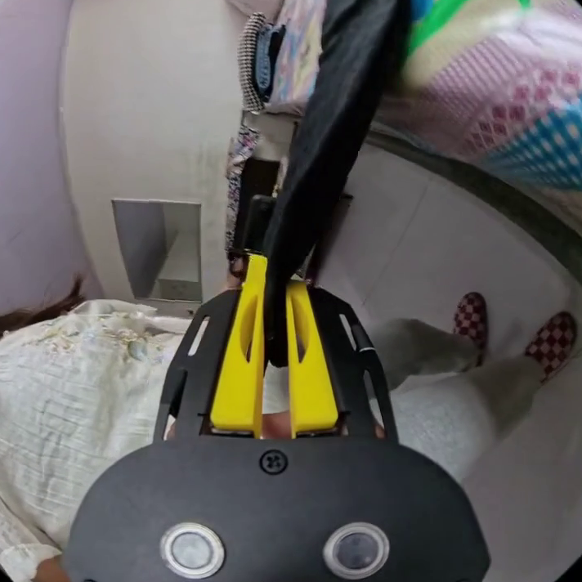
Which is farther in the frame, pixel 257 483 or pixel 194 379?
pixel 194 379

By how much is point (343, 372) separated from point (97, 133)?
240.6 cm

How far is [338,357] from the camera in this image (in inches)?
3.12

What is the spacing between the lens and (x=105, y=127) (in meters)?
1.223

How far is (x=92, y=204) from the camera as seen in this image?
5.482 ft

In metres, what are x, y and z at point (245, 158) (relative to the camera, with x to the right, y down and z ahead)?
(-0.381, -1.133, 1.770)

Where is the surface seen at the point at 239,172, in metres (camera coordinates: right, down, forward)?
(-0.444, -1.051, 1.852)

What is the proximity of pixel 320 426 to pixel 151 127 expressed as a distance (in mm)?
2203

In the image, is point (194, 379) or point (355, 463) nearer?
point (355, 463)

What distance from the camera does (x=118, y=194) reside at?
5.574ft

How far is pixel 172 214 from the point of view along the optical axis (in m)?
2.059

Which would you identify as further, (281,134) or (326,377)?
(281,134)

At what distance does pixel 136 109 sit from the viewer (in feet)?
4.005

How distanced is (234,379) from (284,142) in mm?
2115

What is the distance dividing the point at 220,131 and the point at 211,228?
1007mm

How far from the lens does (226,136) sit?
1625 millimetres

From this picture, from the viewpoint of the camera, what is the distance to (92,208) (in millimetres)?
1702

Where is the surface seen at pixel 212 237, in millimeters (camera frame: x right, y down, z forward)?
(-857, -585, 2384)

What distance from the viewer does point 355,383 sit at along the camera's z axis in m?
0.071

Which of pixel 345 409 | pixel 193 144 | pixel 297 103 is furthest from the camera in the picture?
pixel 193 144

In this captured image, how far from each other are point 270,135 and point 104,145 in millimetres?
1464

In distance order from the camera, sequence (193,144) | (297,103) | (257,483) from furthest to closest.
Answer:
1. (193,144)
2. (297,103)
3. (257,483)

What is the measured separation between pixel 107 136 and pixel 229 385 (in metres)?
2.344
